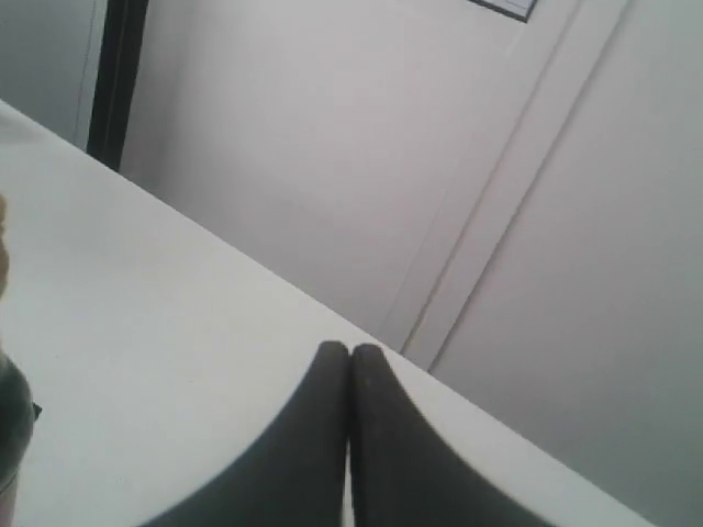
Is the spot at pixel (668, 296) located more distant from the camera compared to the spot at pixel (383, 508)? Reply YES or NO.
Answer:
YES
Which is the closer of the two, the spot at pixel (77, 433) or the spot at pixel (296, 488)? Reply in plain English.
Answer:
The spot at pixel (296, 488), I think.
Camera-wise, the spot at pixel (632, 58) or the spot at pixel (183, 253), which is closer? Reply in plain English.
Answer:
the spot at pixel (183, 253)
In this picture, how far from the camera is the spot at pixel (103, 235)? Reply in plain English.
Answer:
Around 61.4 cm.
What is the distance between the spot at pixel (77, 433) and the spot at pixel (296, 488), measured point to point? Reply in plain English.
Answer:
That's roughly 38.4 cm.
